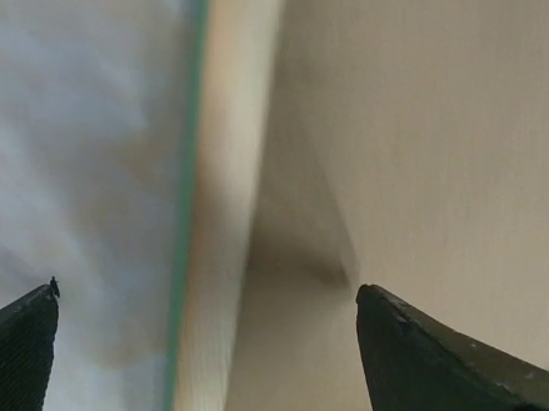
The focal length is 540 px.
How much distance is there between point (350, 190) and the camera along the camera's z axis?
0.159m

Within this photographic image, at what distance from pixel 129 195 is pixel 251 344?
0.212 ft

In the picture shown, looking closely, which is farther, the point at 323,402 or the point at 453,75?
the point at 323,402

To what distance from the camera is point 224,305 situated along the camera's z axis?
0.163 m

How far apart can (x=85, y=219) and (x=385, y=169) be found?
85 millimetres

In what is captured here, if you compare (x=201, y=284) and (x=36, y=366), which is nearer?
(x=36, y=366)

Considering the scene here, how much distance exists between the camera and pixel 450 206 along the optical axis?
6.76 inches

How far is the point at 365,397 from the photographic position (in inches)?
7.69

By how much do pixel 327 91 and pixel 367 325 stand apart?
6.1 cm

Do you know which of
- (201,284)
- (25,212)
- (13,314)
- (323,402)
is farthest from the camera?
(323,402)

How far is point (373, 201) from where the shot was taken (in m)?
0.163

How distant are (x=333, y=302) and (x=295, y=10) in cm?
8.9

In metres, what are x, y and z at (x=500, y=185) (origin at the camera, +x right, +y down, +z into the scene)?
(0.068, -0.006, 0.173)

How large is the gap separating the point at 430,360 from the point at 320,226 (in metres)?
0.066

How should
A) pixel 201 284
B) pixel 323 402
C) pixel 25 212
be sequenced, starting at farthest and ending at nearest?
pixel 323 402 > pixel 201 284 > pixel 25 212

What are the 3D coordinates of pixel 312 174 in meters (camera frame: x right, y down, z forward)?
(0.010, -0.009, 0.154)

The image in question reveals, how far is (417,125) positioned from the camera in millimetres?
157

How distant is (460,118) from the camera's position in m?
0.160

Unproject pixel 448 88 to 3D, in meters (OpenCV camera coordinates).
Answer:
(0.047, -0.032, 0.155)

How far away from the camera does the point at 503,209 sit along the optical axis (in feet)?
0.582

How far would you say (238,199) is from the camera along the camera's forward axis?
0.150 m

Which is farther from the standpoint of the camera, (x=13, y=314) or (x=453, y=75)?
(x=453, y=75)
